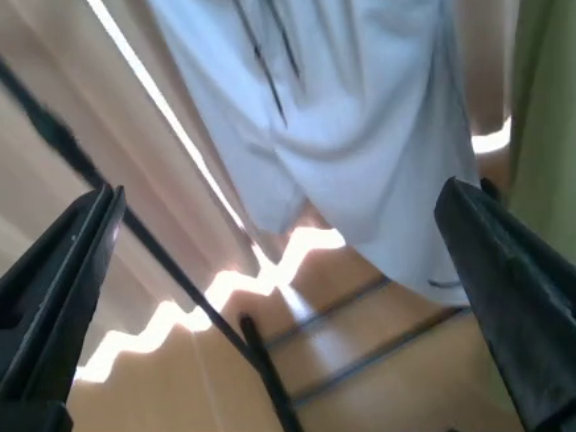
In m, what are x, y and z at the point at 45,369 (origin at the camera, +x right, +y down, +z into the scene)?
(-0.055, 0.035, 0.092)

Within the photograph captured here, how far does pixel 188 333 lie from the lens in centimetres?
132.2

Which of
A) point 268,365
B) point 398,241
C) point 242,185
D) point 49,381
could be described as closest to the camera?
point 49,381

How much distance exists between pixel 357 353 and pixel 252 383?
298 millimetres

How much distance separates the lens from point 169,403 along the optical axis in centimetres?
119.4

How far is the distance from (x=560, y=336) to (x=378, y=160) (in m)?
0.474

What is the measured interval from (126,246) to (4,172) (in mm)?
343

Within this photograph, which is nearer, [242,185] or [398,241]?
[398,241]

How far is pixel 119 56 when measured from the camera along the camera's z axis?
0.747 meters

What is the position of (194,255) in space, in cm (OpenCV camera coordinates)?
(-27.8, 11.7, 125.2)

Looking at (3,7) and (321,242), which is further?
(321,242)

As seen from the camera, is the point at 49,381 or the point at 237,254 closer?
the point at 49,381

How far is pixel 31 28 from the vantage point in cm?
68.8

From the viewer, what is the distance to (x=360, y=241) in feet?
2.445

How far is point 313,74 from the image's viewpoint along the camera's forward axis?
51.3 cm

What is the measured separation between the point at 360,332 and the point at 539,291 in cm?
106.9

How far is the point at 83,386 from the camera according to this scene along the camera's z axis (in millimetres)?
1280

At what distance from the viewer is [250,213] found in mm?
998

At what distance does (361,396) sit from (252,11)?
0.893 metres

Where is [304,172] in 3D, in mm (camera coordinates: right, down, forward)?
(22, -67, 674)

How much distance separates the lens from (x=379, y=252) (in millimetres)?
759

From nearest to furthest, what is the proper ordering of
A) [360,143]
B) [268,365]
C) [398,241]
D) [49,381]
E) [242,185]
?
[49,381], [360,143], [398,241], [242,185], [268,365]

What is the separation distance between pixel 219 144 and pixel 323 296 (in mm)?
626
